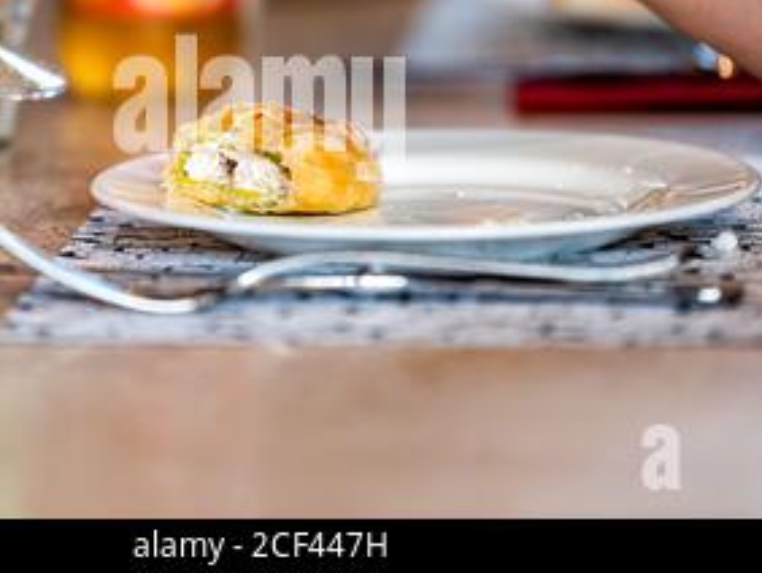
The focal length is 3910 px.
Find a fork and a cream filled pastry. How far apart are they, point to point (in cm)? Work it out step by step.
Fork: at (382, 277), depth ~ 112.6 cm
Cream filled pastry: at (274, 163), depth ~ 117.2 cm
Difference in the image plane ~ 4.5 cm
Depth difference = 117.2 - 112.6 = 4.6 cm
Straight-line distance = sqrt(difference in the image plane**2 + depth difference**2) = sqrt(4.5**2 + 4.6**2) = 6.4 cm
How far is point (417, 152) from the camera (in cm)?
126.0
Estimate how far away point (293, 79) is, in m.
1.548
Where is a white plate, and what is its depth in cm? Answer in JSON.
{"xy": [476, 195], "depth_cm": 122.7}
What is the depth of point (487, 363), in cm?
107.4
